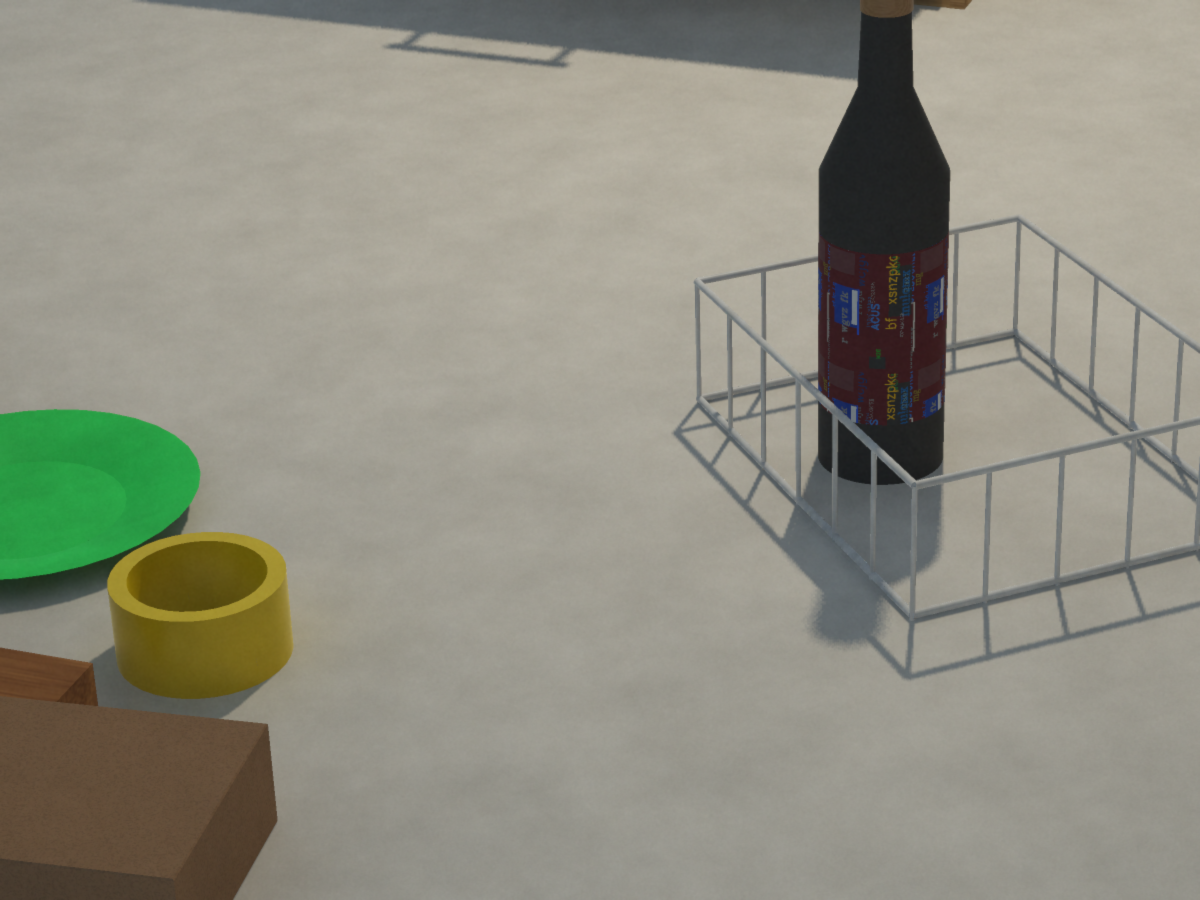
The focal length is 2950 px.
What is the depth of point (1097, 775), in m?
1.483
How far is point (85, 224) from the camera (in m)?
2.148
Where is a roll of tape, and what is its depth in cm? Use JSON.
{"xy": [205, 638], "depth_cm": 155.7}
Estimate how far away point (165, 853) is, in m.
1.348
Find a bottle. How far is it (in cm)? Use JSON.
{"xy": [883, 264], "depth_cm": 169.3}
